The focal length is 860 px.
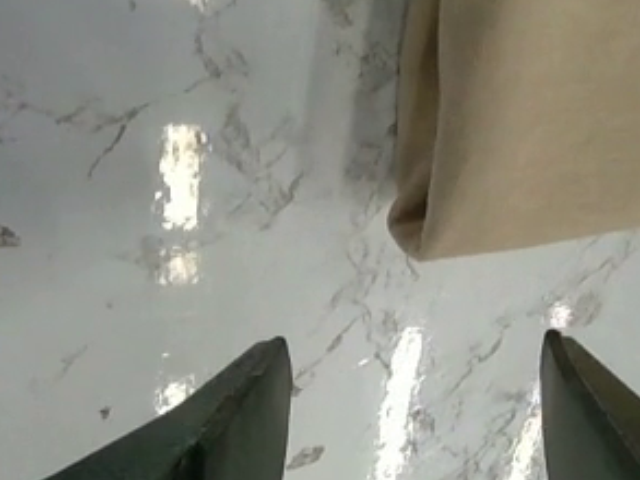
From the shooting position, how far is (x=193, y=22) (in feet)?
0.519

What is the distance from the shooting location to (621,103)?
0.603 ft

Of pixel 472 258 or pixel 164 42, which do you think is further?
pixel 472 258

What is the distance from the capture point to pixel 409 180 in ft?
0.622

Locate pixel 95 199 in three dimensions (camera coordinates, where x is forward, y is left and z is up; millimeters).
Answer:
(167, 42, 8)

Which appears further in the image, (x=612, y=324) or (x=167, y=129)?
(x=612, y=324)

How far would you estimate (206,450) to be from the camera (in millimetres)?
96

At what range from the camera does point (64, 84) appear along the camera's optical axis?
15.4cm

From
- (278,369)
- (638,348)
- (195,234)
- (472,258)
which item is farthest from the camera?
(638,348)

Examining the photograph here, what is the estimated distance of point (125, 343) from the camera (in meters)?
0.186

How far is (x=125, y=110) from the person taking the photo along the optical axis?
0.527ft

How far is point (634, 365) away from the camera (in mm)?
276

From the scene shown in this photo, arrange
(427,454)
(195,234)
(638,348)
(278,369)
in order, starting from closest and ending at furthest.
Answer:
(278,369) < (195,234) < (427,454) < (638,348)

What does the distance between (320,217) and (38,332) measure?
0.062 m

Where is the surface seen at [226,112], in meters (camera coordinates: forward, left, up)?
(0.169, 0.018, 0.025)

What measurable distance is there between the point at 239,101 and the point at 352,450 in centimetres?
10.9

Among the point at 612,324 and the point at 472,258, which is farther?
the point at 612,324

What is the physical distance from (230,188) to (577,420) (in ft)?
0.303

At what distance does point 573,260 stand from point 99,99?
0.139 m

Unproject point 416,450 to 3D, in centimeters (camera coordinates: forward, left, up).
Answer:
(24.7, -2.8, -6.1)

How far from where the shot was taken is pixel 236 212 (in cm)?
18.1

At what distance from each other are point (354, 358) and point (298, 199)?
0.168 ft
